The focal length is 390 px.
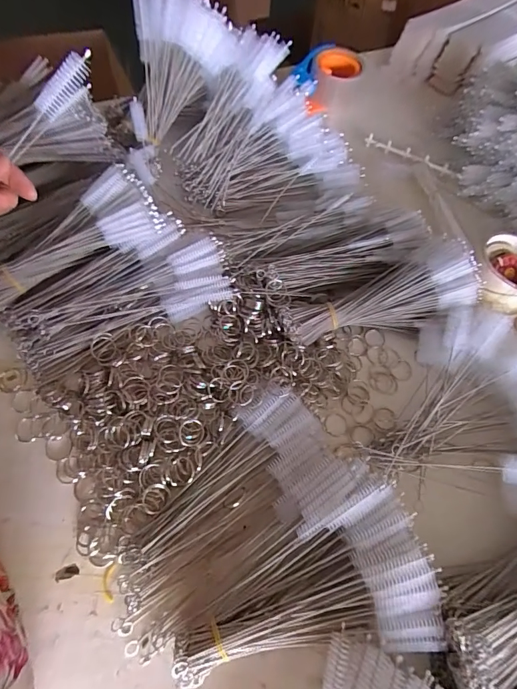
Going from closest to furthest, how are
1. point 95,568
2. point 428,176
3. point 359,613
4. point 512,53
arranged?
1. point 359,613
2. point 95,568
3. point 428,176
4. point 512,53

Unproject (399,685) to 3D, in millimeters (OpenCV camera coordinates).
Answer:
(96, 231, 265)

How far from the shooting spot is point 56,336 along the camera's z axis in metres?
0.406

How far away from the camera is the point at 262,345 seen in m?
0.425

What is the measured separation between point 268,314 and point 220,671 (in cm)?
31.4

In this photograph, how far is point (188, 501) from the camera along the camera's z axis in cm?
34.1

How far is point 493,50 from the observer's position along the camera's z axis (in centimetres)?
65.0

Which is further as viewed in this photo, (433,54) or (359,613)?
(433,54)

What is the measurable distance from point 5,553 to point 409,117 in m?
0.801

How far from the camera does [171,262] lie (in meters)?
0.424

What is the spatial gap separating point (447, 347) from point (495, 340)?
4.6 cm

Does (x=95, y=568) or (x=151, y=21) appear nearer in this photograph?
(x=95, y=568)

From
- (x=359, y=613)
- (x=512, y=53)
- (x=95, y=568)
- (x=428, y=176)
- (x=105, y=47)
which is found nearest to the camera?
(x=359, y=613)

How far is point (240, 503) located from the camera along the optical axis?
1.146 feet

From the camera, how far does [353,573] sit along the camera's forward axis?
30.4 centimetres

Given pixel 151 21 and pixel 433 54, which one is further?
pixel 433 54

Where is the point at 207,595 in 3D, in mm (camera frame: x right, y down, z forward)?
(-41, 204, 318)

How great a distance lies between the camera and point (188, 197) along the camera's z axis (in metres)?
0.527

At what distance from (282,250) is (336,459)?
25.7 cm

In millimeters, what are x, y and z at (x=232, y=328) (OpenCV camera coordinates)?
(-29, -18, 434)

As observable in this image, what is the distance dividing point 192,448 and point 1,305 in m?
0.249

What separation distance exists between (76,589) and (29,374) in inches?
8.08

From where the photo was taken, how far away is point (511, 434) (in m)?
0.383
